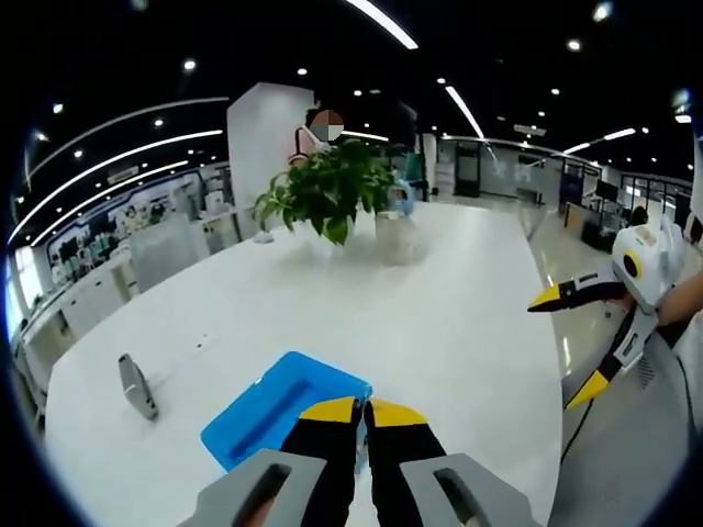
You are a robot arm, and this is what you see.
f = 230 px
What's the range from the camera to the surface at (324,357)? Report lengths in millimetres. 344 millimetres
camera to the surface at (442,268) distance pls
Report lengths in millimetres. 588 millimetres
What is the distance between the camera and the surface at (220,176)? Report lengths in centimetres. 383.7 centimetres
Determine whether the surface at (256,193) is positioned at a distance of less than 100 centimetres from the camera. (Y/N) N
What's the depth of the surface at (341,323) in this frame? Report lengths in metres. 0.418 metres
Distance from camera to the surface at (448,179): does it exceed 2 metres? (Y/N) Y
